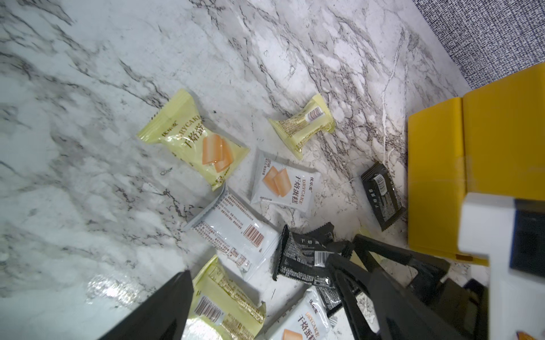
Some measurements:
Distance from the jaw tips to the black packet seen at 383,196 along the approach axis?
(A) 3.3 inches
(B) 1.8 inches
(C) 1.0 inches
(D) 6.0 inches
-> (D) 6.0 inches
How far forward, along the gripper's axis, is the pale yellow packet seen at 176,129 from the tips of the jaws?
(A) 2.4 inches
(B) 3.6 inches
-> (B) 3.6 inches
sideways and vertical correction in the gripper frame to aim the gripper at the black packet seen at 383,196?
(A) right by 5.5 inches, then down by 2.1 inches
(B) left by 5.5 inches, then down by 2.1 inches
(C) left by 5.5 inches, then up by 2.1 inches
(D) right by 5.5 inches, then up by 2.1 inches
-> (A) right by 5.5 inches, then down by 2.1 inches
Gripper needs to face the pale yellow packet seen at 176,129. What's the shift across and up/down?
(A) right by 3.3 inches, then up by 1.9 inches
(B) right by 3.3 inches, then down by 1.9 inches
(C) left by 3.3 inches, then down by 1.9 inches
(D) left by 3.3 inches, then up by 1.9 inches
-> (D) left by 3.3 inches, then up by 1.9 inches
